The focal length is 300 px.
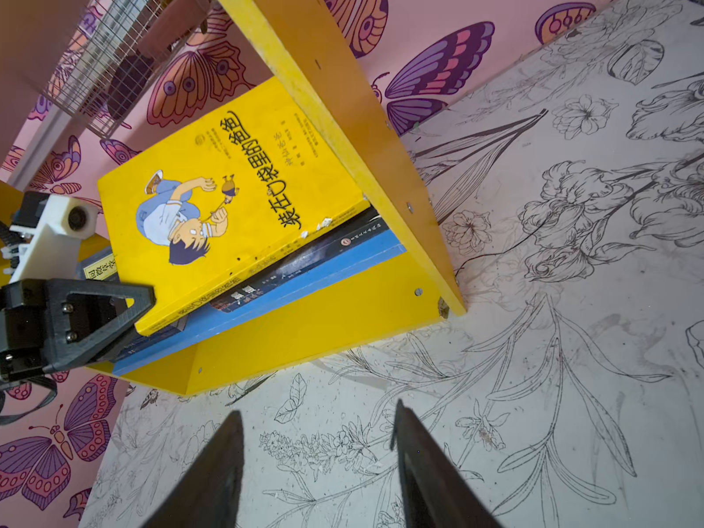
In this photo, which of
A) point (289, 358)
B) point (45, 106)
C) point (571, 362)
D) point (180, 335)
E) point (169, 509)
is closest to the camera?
point (169, 509)

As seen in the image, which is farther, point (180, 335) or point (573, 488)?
point (180, 335)

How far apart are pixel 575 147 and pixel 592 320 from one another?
19.5 cm

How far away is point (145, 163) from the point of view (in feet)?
0.844

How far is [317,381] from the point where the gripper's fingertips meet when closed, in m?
0.322

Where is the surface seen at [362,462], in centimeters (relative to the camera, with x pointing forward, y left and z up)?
(32.2, -0.9, -19.6)

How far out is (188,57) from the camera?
0.455 m

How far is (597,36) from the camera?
1.389ft

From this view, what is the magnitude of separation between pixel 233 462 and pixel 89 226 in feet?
0.938

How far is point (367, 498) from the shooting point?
305 millimetres

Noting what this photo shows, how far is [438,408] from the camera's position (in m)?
0.310

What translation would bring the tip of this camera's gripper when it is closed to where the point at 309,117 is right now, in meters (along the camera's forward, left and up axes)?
(0.065, 0.012, 0.124)

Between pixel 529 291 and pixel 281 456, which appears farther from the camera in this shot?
pixel 281 456

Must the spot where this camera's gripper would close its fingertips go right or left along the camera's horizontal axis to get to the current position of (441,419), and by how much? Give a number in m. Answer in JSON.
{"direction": "right", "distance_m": 0.097}

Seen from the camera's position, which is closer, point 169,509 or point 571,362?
point 169,509

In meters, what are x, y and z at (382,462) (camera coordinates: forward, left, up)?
(0.313, -0.028, -0.189)

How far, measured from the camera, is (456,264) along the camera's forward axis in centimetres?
37.5

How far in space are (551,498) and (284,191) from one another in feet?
0.973

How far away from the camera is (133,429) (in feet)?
1.898

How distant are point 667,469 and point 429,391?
16.1cm

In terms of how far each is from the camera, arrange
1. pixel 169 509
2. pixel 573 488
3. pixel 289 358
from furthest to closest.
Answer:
1. pixel 289 358
2. pixel 573 488
3. pixel 169 509

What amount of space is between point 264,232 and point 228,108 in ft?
0.403

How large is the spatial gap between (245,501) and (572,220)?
19.02 inches

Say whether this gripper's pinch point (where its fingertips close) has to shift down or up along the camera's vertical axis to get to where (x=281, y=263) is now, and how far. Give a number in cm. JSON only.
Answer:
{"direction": "up", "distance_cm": 4.9}

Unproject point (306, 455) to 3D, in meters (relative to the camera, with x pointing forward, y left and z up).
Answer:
(0.359, 0.057, -0.215)

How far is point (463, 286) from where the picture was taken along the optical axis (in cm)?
35.8

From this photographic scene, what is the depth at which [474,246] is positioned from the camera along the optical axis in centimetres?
37.3
